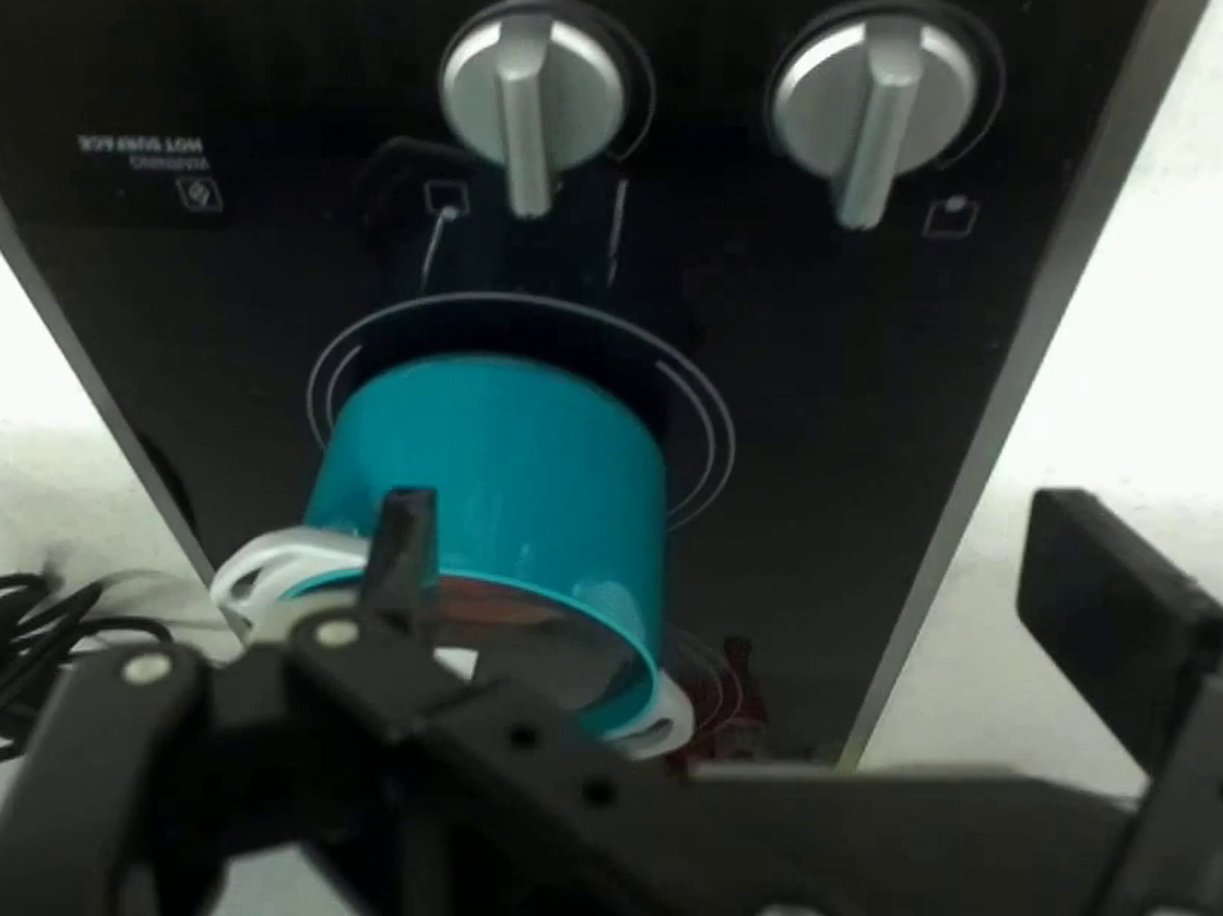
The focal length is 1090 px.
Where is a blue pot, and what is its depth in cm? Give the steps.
Pixel: (474, 425)
Endpoints: (333, 433), (660, 590)
Size in pixels = √((660 − 333)² + (590 − 433)²) = 363 px
Actual size ≈ 10.5 cm
Depth = focal length × actual size / size in pixels = 1090 × 10.5 / 363 = 31.5 cm
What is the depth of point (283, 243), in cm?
30.3
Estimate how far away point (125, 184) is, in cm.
29.4
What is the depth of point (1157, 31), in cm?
21.8
